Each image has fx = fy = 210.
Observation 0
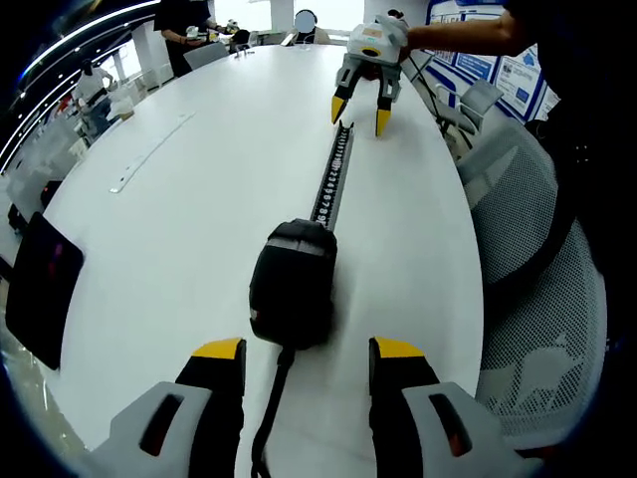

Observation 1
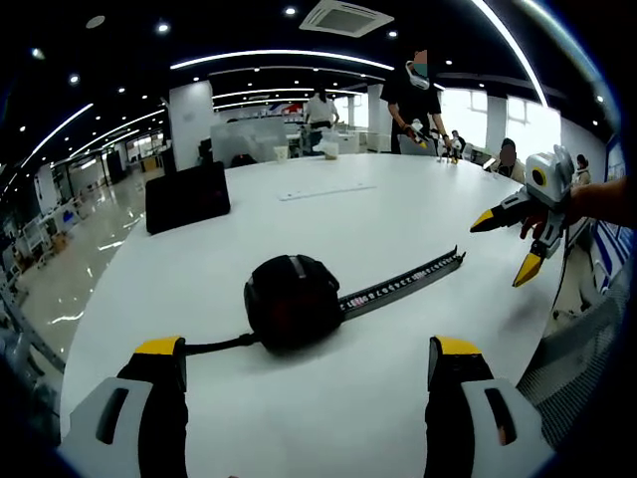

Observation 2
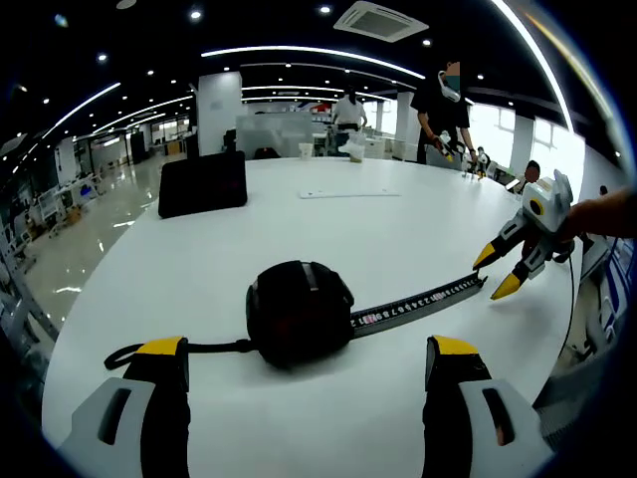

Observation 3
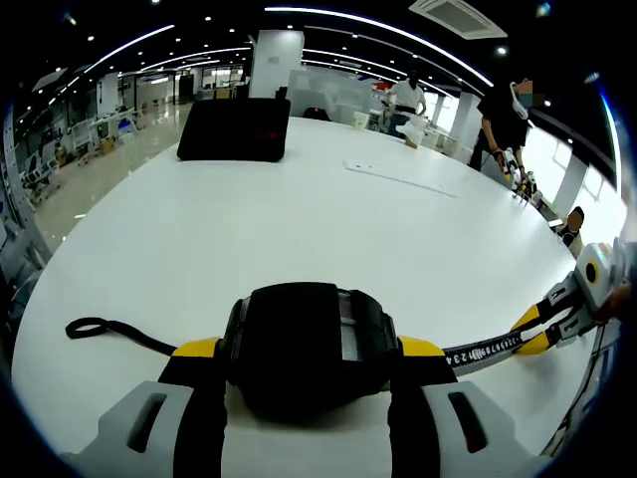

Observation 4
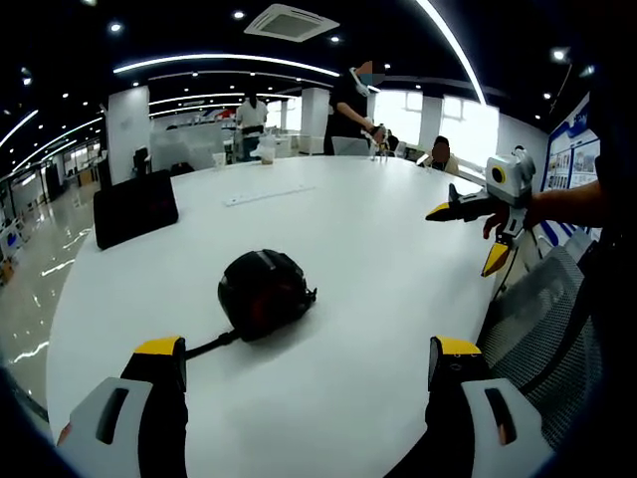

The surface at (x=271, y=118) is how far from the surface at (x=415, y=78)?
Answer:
I get 463.8 cm.
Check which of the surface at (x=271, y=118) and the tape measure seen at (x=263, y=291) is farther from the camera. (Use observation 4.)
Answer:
The surface at (x=271, y=118), it's more distant.
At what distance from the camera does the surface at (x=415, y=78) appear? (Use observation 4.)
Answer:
It's about 356.8 cm away.
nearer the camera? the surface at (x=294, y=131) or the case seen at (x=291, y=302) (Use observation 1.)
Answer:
The case seen at (x=291, y=302) is nearer.
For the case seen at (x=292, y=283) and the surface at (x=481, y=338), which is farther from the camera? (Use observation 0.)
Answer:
The surface at (x=481, y=338), it's more distant.
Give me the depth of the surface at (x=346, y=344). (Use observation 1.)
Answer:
Looks like 19.9 cm.
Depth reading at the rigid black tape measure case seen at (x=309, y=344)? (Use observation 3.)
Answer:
About 6.7 cm.
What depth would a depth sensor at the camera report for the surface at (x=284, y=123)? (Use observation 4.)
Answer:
I'd say 604.4 cm.
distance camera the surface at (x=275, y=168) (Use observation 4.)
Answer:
Roughly 98.2 cm.
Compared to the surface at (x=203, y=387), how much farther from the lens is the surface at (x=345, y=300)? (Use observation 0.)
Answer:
By about 12.7 cm.
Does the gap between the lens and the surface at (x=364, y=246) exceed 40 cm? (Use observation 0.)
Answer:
no
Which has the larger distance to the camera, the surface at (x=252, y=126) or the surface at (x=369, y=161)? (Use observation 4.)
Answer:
Looks like the surface at (x=252, y=126).
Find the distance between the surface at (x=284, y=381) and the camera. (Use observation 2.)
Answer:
It's roughly 15.6 cm from the lens.
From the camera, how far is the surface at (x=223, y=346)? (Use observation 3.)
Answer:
I'd estimate 8.4 cm.
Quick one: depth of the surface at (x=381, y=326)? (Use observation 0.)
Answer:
I'd estimate 17.7 cm.
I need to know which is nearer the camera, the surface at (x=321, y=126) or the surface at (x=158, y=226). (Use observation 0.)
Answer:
The surface at (x=158, y=226) is closer to the camera.
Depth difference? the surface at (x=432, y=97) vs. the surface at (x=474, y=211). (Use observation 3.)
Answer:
Something like 423.3 cm.
